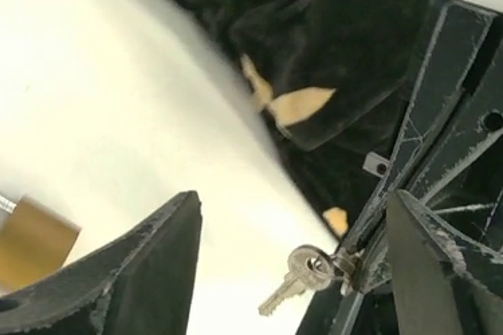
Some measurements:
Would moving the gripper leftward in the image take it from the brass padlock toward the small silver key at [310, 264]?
no

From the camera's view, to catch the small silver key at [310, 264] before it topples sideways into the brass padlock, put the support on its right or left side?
left

